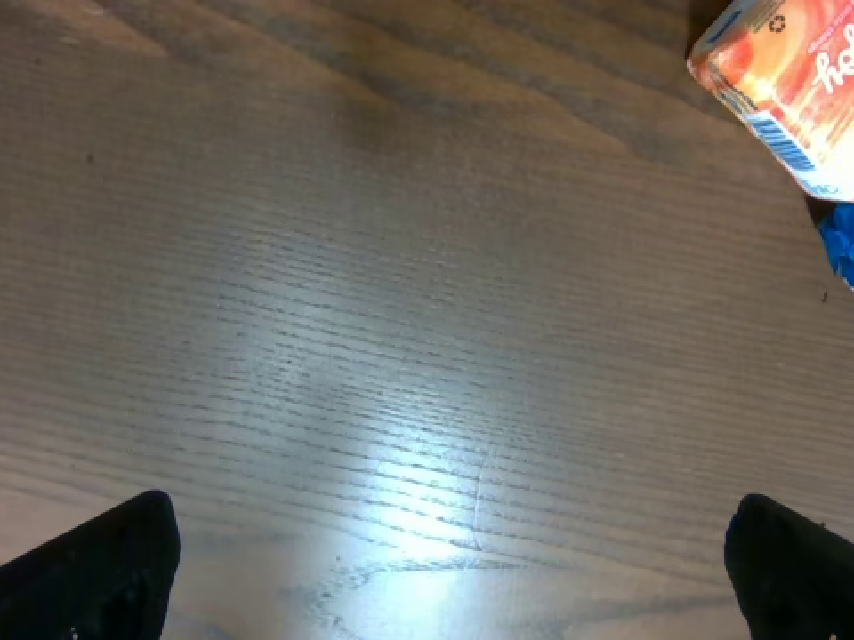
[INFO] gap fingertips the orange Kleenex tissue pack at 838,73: 17.8 centimeters
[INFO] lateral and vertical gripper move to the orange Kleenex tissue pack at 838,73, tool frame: right: 11.8 centimeters, then up: 6.3 centimeters
